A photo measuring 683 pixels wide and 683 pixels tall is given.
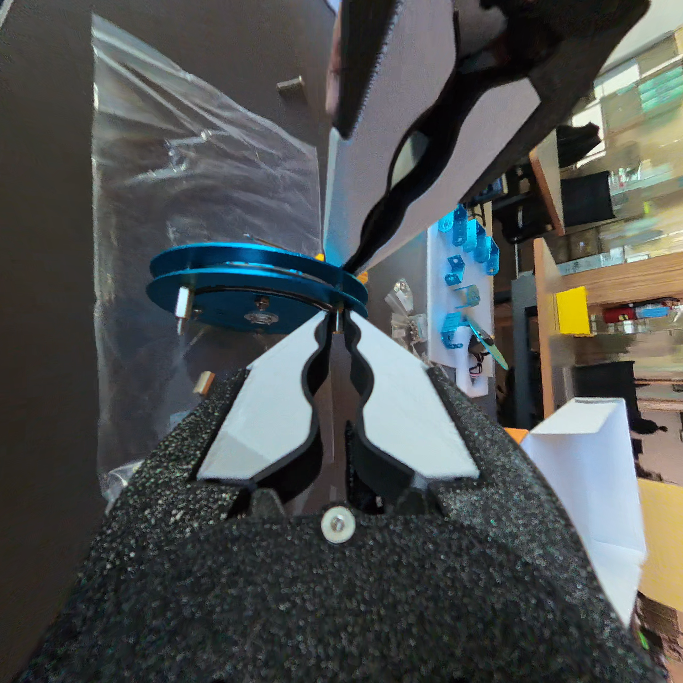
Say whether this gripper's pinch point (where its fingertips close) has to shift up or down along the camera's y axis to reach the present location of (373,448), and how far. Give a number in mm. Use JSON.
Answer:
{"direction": "down", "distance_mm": 41}

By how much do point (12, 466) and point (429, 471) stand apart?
19.1 cm

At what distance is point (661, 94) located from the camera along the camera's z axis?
11.114ft

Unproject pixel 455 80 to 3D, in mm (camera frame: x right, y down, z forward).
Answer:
(40, -91, 100)

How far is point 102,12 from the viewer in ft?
0.58

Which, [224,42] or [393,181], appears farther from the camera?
[224,42]

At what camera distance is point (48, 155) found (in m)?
0.15

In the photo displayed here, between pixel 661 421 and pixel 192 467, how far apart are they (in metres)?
7.07

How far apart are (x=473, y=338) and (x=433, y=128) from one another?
0.45 metres

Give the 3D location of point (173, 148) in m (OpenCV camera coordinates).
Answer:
(-0.116, -0.134, 0.199)

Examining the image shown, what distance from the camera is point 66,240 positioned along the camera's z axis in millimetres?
156

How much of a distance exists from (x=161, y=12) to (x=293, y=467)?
12.39 inches

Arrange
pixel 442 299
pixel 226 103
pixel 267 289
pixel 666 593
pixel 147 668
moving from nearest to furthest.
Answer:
pixel 147 668
pixel 267 289
pixel 226 103
pixel 442 299
pixel 666 593

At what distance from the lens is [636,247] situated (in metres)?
3.32

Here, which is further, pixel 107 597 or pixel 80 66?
pixel 80 66

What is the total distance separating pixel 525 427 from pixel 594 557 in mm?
576

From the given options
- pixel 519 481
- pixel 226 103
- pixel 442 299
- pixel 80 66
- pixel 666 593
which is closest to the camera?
pixel 519 481

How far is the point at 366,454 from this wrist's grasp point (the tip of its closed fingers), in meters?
0.09

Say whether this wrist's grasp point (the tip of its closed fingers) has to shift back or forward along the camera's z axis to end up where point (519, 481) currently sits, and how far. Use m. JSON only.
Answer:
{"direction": "back", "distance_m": 0.090}

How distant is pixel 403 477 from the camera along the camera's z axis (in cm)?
6.5

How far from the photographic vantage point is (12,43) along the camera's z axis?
0.485 feet

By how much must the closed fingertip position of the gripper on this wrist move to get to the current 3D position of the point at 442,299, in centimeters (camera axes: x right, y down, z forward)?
(16.7, -5.4, 31.9)

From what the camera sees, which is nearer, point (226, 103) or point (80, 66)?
point (80, 66)

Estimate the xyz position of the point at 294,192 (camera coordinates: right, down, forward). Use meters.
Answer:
(-0.045, -0.142, 0.273)

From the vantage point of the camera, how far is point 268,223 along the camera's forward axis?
0.25m

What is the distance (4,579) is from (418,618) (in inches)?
7.87

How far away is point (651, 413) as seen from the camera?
4.84 meters
